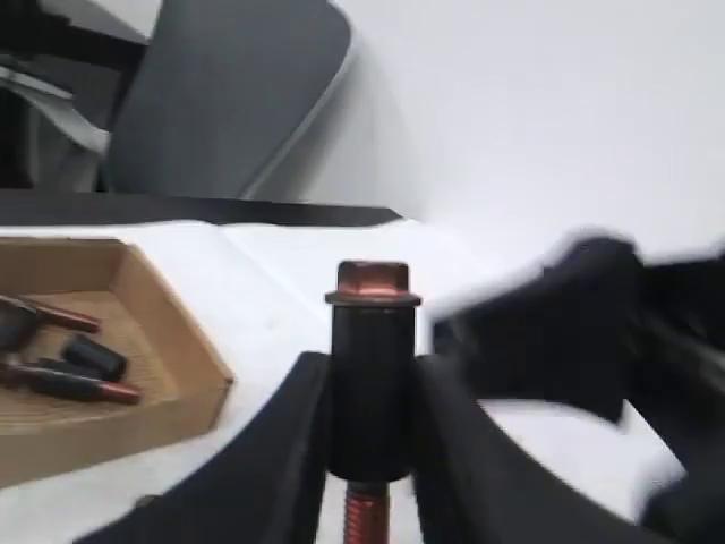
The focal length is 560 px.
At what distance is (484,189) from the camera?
79.8 centimetres

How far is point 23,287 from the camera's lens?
0.374 metres

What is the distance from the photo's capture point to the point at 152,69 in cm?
107.7

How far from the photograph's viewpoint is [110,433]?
0.917 ft

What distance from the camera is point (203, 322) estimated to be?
1.411ft

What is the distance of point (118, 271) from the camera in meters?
0.412

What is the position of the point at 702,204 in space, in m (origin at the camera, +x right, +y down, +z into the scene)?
(0.379, -0.048, 0.631)

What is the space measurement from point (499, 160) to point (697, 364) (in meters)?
0.643

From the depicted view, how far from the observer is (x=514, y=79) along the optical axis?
754 millimetres

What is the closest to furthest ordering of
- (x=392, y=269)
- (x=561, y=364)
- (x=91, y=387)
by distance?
(x=392, y=269), (x=561, y=364), (x=91, y=387)

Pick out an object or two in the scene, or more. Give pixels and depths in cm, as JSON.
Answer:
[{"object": "black sleeve", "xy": [372, 374], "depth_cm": 10.7}]

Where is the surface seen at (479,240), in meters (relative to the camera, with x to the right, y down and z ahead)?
(0.169, -0.010, 0.810)

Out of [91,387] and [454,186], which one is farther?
[454,186]

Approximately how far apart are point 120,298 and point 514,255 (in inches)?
20.95

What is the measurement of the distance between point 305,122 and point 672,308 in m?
0.759

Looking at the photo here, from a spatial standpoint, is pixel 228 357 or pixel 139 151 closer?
pixel 228 357

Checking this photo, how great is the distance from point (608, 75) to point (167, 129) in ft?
2.460

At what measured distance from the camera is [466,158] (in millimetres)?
812
